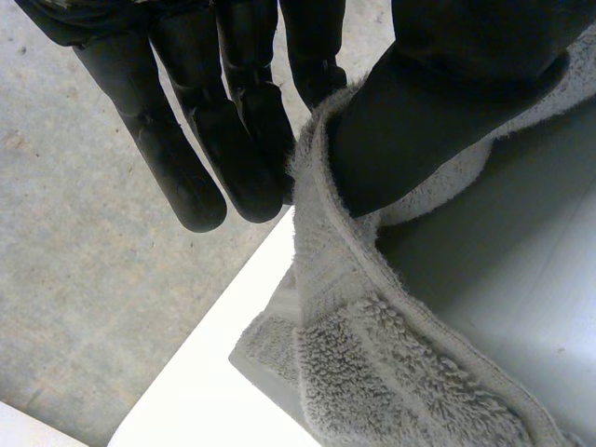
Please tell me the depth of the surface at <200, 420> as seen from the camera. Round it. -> about 16 inches
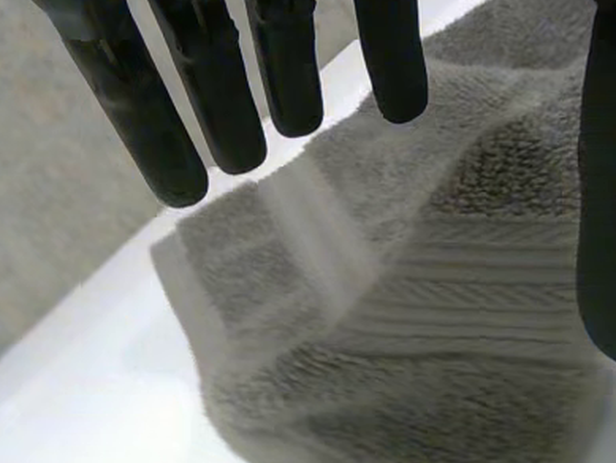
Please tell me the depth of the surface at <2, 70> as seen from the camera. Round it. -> about 24 inches
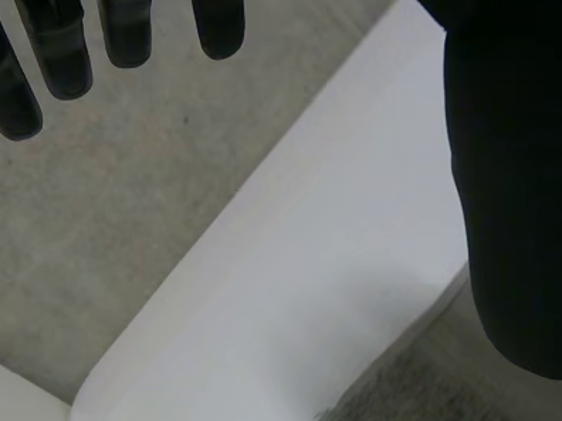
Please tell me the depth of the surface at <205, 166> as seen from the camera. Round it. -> about 26 inches
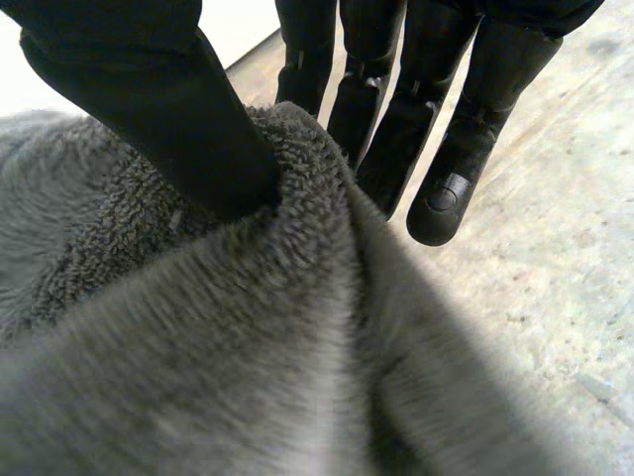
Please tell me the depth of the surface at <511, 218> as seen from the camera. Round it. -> about 24 inches
